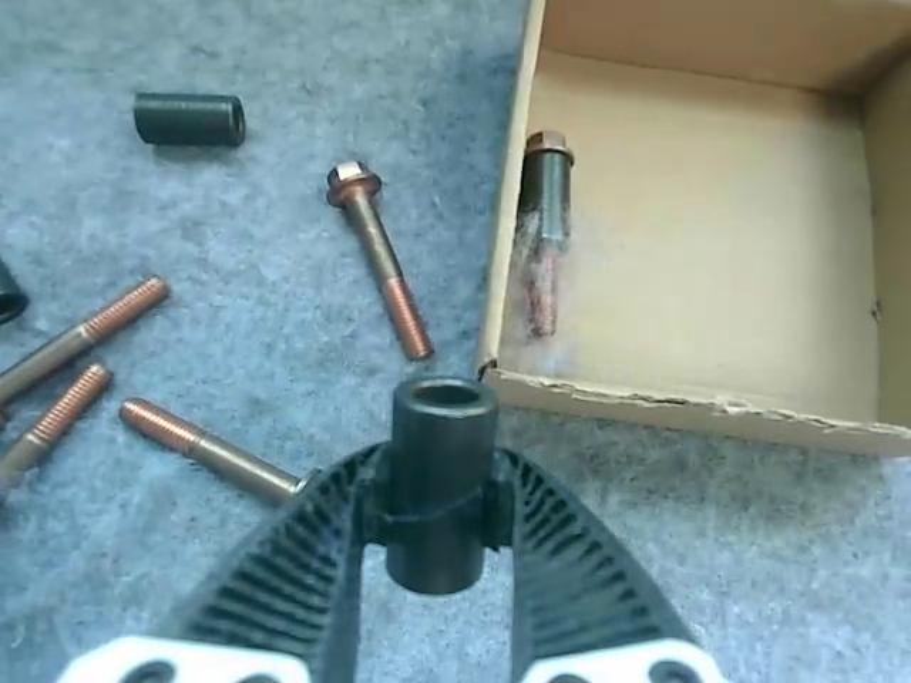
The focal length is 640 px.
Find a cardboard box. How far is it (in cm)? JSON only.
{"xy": [738, 128], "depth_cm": 26.1}
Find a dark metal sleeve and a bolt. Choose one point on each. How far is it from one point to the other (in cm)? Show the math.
Dark metal sleeve: at (168, 117), depth ≈ 23.0 cm
Bolt: at (356, 184), depth ≈ 22.8 cm
Offset across the image ≈ 7.1 cm
Depth offset = 23.0 - 22.8 = 0.2 cm
Distance = sqrt(offset across the image^2 + depth offset^2) = sqrt(7.1^2 + 0.2^2) = 7.1 cm
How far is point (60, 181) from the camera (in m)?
0.235
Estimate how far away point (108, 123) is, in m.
0.244
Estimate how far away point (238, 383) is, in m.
0.219
